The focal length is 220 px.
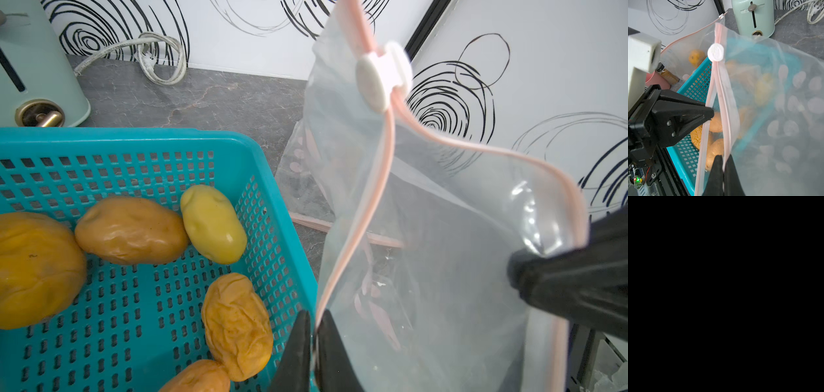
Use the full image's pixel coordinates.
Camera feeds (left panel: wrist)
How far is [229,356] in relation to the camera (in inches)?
7.74

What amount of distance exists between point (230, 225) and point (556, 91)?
0.70 metres

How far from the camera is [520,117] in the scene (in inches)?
20.58

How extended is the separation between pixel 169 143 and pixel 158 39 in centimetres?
27.1

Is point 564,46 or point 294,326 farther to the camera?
point 564,46

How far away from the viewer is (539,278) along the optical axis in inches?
3.30

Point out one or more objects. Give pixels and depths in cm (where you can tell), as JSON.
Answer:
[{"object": "clear zipper bag", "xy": [424, 221]}, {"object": "basket", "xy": [102, 138], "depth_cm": 19.2}, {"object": "white slider", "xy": [382, 75]}]

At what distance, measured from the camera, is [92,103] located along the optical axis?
12.93 inches

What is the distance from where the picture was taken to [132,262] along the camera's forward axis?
210mm

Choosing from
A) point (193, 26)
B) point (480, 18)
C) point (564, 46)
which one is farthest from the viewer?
point (480, 18)

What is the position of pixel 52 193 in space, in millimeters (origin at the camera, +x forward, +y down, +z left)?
(199, -4, 235)

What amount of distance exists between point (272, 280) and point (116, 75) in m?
0.43

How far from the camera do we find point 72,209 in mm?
215

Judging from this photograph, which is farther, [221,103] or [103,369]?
[221,103]

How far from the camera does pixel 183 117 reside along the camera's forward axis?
0.38 meters

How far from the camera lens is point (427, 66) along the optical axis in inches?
26.75

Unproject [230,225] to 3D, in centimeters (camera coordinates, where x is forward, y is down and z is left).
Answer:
(23.5, 2.8, 8.7)

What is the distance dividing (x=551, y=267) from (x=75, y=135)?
12.40 inches
